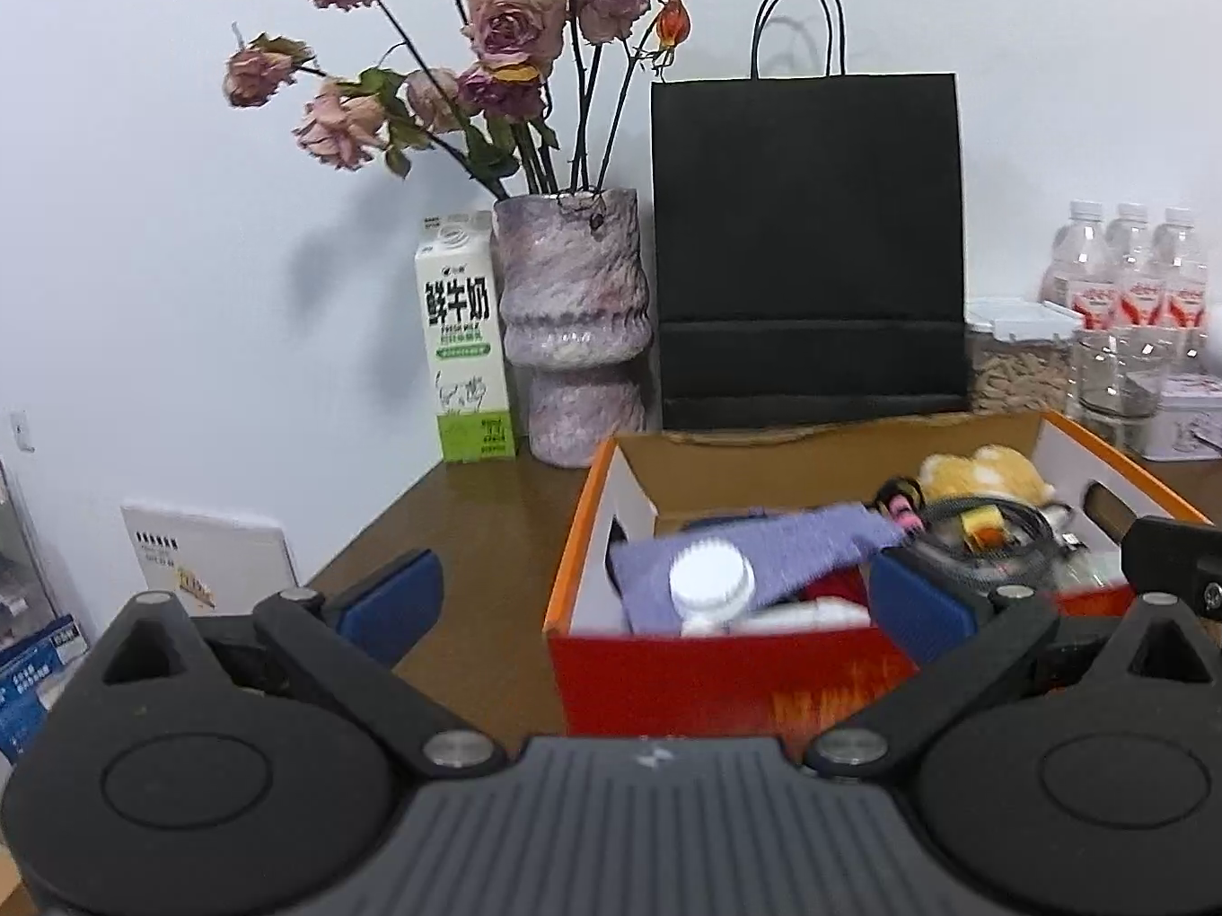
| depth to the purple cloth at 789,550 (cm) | 33 |
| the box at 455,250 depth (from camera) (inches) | 23 |
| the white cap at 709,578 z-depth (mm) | 313 |
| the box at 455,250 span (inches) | 9 |
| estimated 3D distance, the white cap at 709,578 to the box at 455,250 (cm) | 41 |
